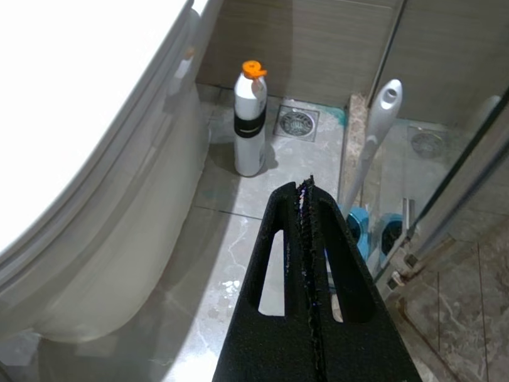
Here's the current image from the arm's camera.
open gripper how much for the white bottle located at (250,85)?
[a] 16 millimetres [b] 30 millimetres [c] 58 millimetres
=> [c] 58 millimetres
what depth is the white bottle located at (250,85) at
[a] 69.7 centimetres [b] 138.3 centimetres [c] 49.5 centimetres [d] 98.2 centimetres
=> [a] 69.7 centimetres
